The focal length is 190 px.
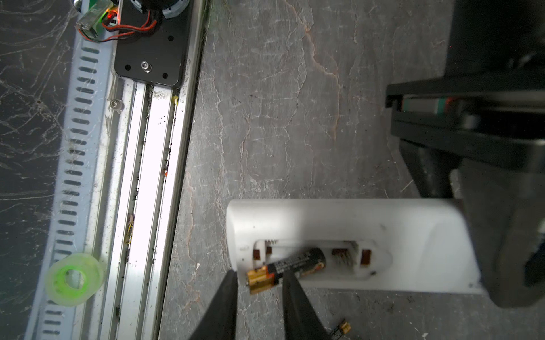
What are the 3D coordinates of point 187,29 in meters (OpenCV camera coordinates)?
(-0.085, -0.154, 0.223)

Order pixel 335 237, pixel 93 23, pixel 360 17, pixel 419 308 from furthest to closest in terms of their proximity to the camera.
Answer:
pixel 419 308 → pixel 360 17 → pixel 93 23 → pixel 335 237

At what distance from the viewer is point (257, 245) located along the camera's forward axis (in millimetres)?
99

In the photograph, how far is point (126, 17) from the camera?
8.23 inches

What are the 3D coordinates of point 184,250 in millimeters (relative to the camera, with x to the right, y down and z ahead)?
(-93, 92, 234)

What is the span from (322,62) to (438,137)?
0.664ft

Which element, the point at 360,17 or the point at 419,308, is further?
the point at 419,308

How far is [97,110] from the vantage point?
0.709 ft

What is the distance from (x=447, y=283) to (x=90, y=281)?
1.015ft

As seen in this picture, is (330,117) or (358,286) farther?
(330,117)

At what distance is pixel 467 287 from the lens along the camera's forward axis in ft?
0.320

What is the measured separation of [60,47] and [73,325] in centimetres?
29.7

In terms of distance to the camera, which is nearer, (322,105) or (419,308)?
(322,105)

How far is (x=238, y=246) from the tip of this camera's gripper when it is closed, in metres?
0.018

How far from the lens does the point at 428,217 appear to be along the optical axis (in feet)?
0.291

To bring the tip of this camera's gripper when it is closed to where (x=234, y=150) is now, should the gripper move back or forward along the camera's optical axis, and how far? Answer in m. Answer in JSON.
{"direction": "forward", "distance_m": 0.143}

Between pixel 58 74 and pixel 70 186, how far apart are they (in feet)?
0.381

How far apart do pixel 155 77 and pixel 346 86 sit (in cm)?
23.5

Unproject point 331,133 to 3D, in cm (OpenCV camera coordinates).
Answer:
(9.3, -4.6, 25.1)

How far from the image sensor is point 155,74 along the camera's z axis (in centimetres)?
21.6

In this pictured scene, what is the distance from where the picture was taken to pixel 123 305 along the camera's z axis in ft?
0.750

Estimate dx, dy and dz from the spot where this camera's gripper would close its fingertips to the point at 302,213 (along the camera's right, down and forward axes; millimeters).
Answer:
(22, -30, 1)

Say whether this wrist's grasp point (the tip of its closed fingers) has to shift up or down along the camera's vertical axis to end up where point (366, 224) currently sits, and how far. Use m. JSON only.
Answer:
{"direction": "up", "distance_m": 0.026}

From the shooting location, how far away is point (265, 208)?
0.327ft

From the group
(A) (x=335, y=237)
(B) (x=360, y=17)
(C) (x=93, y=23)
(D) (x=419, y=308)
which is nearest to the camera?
(A) (x=335, y=237)

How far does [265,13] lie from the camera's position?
0.778 ft

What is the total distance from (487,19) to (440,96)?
26mm
